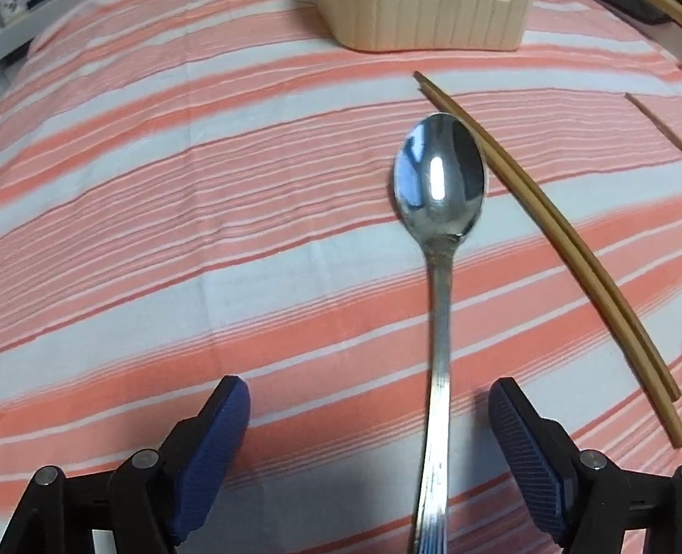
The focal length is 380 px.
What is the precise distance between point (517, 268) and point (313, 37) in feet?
0.753

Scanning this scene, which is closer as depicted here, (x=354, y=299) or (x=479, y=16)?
(x=354, y=299)

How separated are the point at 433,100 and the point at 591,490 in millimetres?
206

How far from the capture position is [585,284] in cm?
13.6

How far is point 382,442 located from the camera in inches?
4.36

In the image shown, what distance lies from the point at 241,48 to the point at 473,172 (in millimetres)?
208

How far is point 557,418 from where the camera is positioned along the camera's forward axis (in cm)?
11.0

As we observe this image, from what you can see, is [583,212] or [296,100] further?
[296,100]

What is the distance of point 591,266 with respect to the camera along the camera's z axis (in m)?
0.140

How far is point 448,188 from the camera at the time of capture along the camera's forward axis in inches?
5.72

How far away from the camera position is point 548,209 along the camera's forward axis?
15.6 cm

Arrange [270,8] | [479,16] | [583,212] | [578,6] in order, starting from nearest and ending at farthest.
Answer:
[583,212] < [479,16] < [270,8] < [578,6]

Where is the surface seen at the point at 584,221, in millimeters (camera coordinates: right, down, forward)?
(117, -28, 154)

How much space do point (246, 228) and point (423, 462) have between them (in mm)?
113

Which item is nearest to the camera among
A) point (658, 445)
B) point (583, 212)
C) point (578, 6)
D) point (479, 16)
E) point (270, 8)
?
point (658, 445)

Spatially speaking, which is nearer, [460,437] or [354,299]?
[460,437]

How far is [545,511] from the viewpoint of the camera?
6.2 cm

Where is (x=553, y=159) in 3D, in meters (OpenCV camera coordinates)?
(0.114, -0.065, 0.176)

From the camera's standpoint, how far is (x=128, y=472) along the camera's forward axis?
67 millimetres

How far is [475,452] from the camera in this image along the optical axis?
0.107 meters

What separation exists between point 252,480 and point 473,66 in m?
0.272

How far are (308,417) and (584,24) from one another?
19.54 inches

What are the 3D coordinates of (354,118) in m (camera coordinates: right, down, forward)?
(0.006, -0.085, 0.191)
